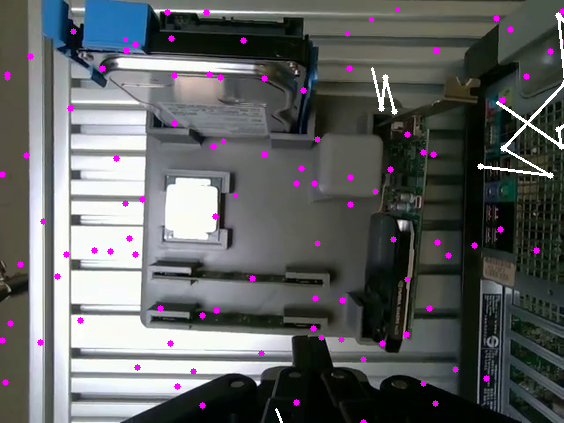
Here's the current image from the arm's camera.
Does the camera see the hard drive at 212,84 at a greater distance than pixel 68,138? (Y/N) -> N
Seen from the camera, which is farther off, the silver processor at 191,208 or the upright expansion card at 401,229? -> the silver processor
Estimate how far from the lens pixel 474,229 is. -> 289 mm
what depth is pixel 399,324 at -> 227 mm
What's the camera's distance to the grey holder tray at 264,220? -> 298 mm
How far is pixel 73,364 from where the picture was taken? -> 308 mm
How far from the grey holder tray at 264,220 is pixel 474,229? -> 176 mm
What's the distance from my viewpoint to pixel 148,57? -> 149 mm
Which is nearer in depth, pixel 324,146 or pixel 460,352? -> pixel 324,146
